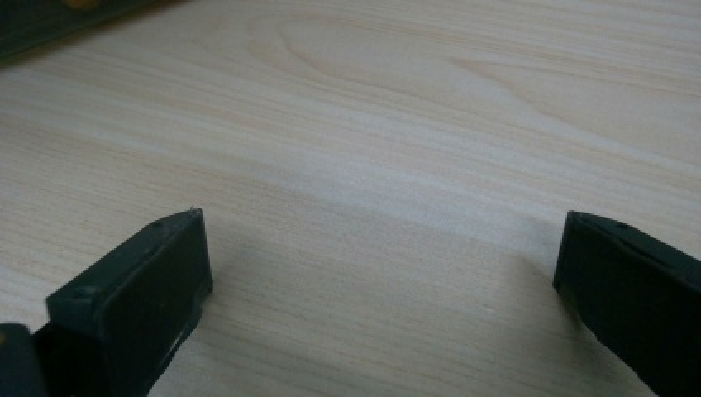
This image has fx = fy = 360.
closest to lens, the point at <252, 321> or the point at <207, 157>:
point at <252, 321>
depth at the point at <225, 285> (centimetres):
10
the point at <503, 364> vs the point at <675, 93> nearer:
point at <503, 364>
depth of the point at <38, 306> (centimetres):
10
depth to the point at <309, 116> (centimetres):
12
